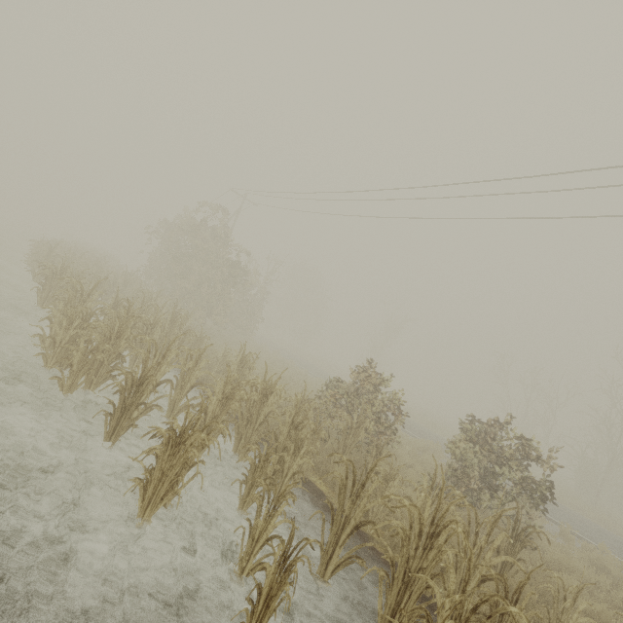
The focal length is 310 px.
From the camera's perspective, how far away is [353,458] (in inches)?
282

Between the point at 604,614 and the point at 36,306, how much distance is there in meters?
16.1

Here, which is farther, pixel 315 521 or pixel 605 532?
pixel 605 532

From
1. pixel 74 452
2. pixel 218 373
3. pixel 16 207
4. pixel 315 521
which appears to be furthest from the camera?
pixel 16 207

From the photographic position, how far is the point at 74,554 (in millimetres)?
3145

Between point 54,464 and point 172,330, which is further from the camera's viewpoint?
point 172,330

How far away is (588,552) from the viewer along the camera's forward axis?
929 centimetres

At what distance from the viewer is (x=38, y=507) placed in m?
3.47

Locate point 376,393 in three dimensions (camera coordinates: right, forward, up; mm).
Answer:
(1890, 9094, -2401)

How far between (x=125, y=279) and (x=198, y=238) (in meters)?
4.85

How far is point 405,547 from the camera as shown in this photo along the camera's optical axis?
11.7ft

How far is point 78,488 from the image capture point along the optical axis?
398 cm

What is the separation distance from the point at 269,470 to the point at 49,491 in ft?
8.77

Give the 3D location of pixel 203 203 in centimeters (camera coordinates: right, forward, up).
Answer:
(-679, 1967, 679)

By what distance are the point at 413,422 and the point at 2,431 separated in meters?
22.4

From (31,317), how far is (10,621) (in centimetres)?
953

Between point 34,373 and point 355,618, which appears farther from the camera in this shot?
point 34,373

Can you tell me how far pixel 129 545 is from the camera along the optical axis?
3.52 metres

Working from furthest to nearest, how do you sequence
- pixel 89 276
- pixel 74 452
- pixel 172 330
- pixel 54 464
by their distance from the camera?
1. pixel 89 276
2. pixel 172 330
3. pixel 74 452
4. pixel 54 464

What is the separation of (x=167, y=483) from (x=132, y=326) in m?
5.34

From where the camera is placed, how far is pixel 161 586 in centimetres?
322
